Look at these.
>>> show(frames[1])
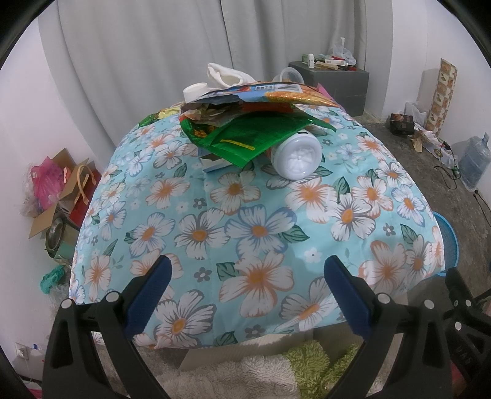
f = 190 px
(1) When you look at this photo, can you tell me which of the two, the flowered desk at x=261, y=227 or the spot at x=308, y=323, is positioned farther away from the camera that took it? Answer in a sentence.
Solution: Comparing the flowered desk at x=261, y=227 with the spot at x=308, y=323, the object at greater depth is the flowered desk at x=261, y=227.
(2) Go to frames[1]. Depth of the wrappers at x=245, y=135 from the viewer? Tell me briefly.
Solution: The wrappers at x=245, y=135 sit 187 mm from the camera.
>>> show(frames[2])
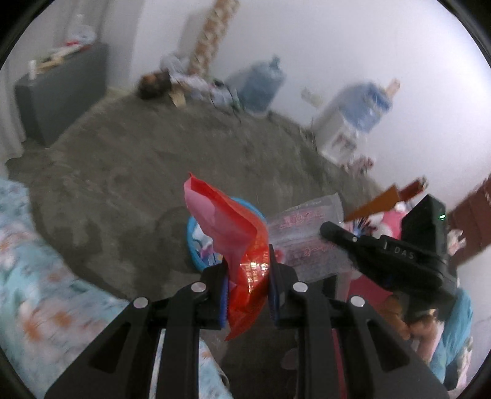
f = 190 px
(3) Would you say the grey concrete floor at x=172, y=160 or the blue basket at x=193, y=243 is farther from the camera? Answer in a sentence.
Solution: Between the blue basket at x=193, y=243 and the grey concrete floor at x=172, y=160, the one that lies farther from the camera is the grey concrete floor.
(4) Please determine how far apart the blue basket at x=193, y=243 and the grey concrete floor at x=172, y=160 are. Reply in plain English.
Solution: Straight-line distance, the blue basket at x=193, y=243 to the grey concrete floor at x=172, y=160: 473 mm.
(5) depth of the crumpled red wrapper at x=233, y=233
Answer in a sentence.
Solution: Looking through the camera, the crumpled red wrapper at x=233, y=233 is about 97 mm away.
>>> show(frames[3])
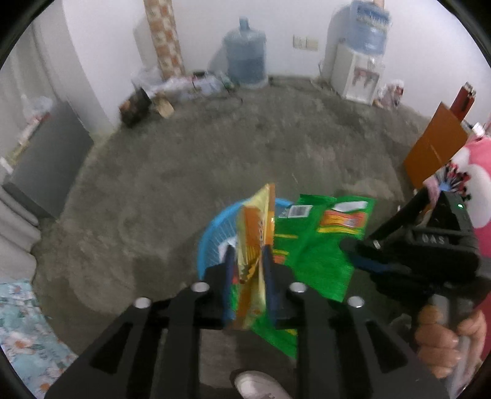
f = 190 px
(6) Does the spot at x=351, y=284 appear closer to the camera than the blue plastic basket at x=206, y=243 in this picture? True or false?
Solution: false
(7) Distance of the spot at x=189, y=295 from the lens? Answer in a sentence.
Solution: Relative to the camera, the spot at x=189, y=295 sits at a depth of 71 mm.
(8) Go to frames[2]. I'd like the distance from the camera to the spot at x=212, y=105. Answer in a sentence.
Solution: The spot at x=212, y=105 has a depth from the camera of 1141 mm.
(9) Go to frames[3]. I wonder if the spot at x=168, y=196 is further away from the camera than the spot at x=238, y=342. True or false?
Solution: true
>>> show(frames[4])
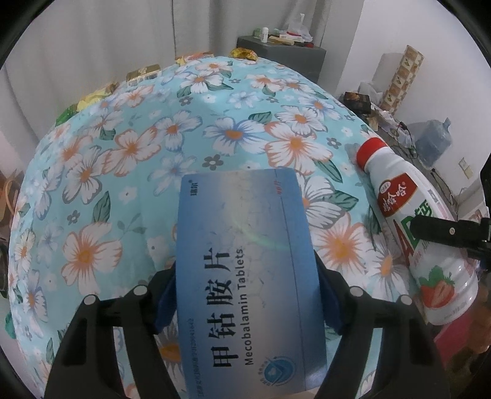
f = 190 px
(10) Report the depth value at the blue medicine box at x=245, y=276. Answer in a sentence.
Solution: The blue medicine box at x=245, y=276 has a depth from the camera of 83 mm.
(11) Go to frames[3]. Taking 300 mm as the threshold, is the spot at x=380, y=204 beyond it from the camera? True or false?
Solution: true
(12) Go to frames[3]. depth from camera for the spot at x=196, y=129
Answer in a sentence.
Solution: Looking through the camera, the spot at x=196, y=129 is about 814 mm away.
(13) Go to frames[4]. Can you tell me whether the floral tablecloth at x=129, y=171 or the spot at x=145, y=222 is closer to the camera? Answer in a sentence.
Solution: Between the floral tablecloth at x=129, y=171 and the spot at x=145, y=222, the one more in the foreground is the spot at x=145, y=222.
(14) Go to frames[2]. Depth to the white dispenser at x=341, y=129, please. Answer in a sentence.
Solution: The white dispenser at x=341, y=129 has a depth from the camera of 1172 mm.
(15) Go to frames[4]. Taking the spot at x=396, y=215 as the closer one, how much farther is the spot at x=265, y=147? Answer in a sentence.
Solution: Compared with the spot at x=396, y=215, the spot at x=265, y=147 is farther from the lens by 66 mm.
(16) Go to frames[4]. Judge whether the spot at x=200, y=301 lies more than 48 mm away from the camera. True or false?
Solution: true
